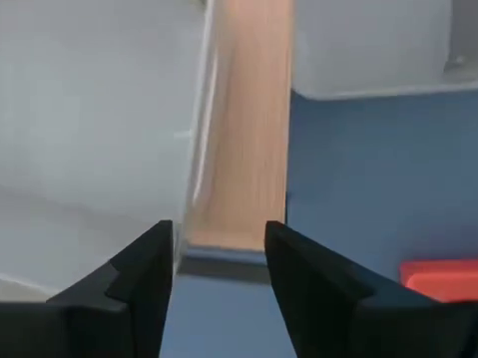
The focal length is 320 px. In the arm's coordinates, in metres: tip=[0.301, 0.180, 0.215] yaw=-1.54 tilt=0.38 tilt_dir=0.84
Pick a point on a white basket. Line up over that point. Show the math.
White basket: pixel (70, 130)
Where the gripper would land: (246, 208)
Error right in the picture ≈ -0.113 m
Error up in the picture ≈ 0.044 m
Picture right, in the arm's axes = (cos(yaw), sin(yaw)) = (cos(-1.54), sin(-1.54)) = (0.031, -1.000)
Picture up, in the arm's axes = (-sin(yaw), cos(yaw)) = (1.000, 0.031)
Move = error right × picture right + error up × picture up = -0.113 × (0.031, -1.000) + 0.044 × (1.000, 0.031) = (0.040, 0.114) m
Target = tip + move = (0.301, 0.180) + (0.040, 0.114) = (0.341, 0.294) m
Distance to move = √(0.040² + 0.114²) = 0.121 m
Lined up before the move (within 0.02 m)? 0.121 ≥ 0.02, so no
